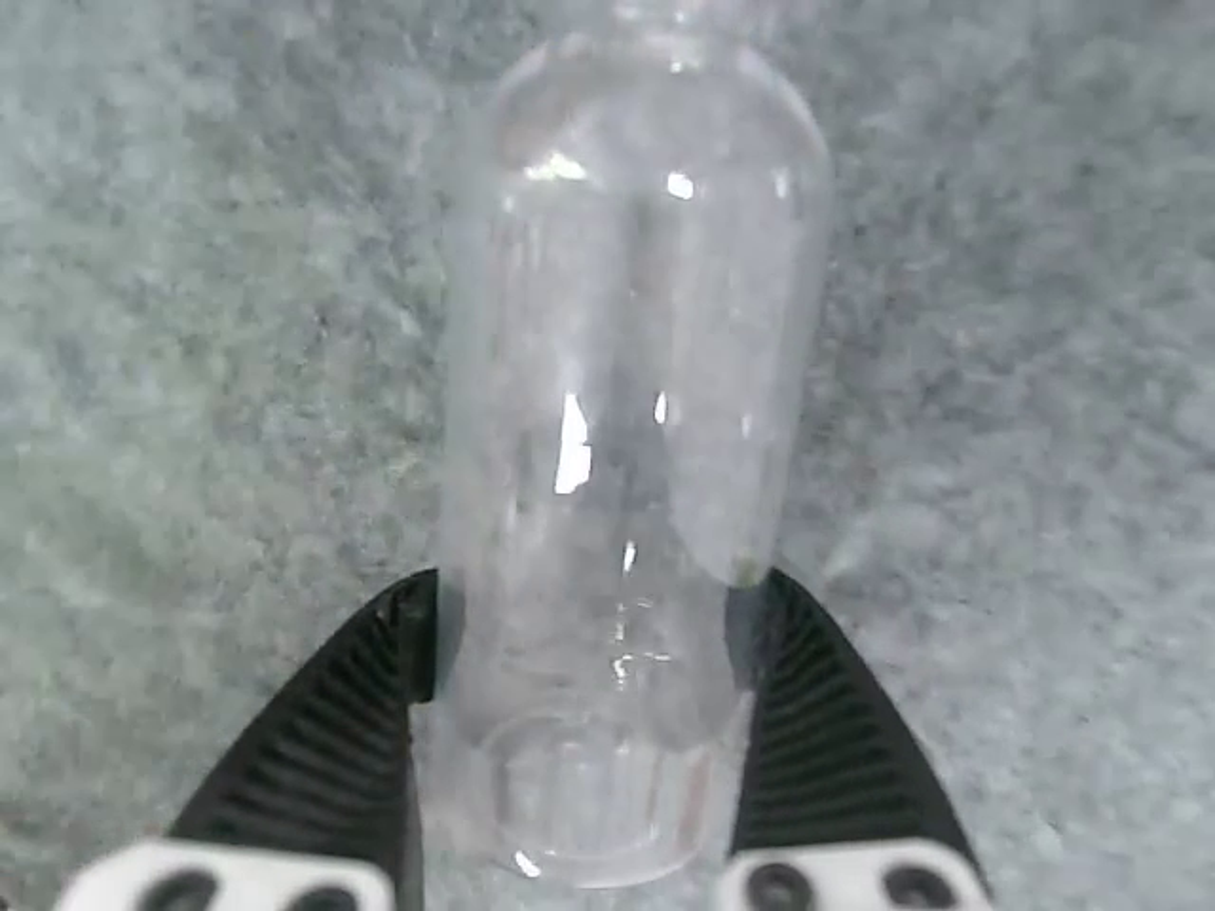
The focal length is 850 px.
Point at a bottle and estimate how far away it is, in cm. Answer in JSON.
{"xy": [638, 236], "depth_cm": 11.1}
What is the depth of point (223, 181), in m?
0.123
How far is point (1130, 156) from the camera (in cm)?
12.3
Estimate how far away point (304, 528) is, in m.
0.144
